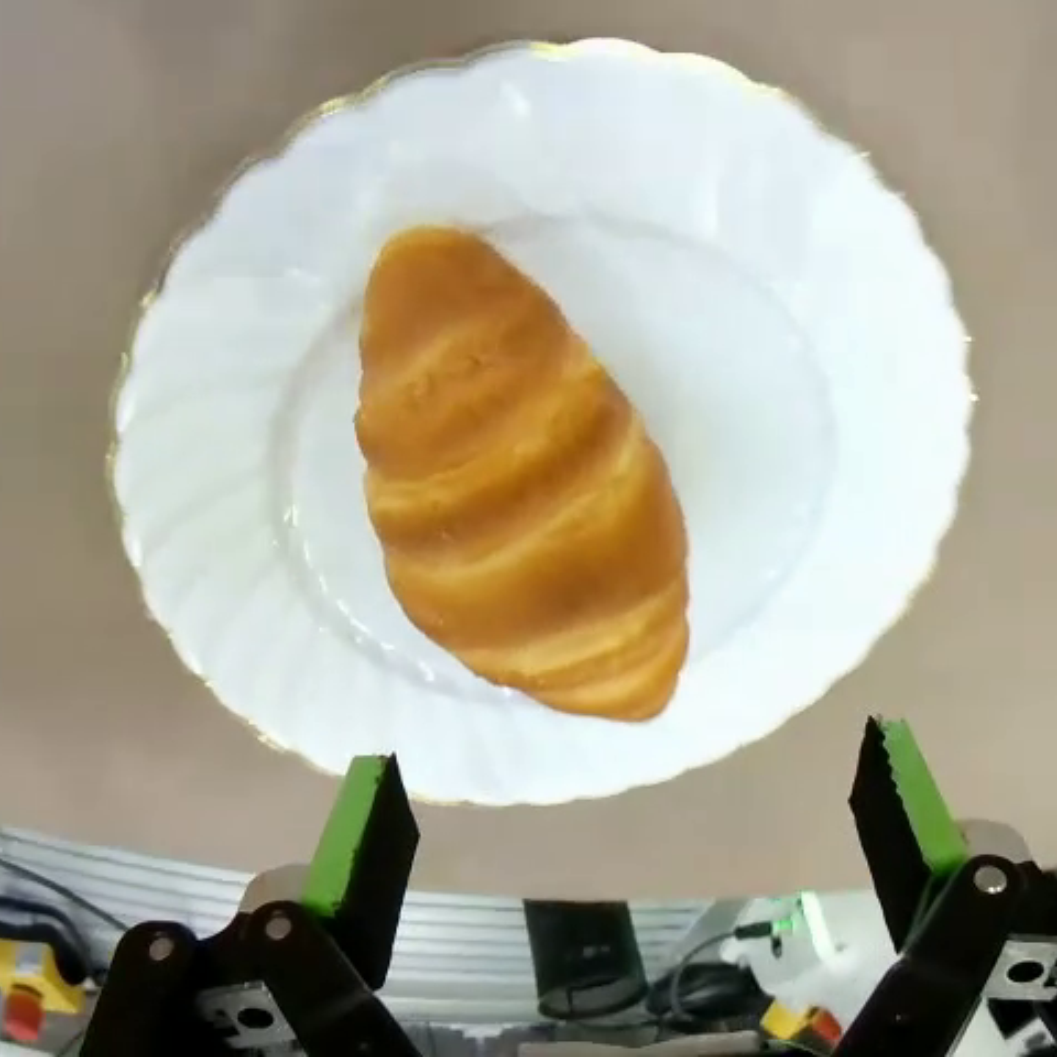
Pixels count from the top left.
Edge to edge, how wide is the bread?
62 mm
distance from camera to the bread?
156 mm
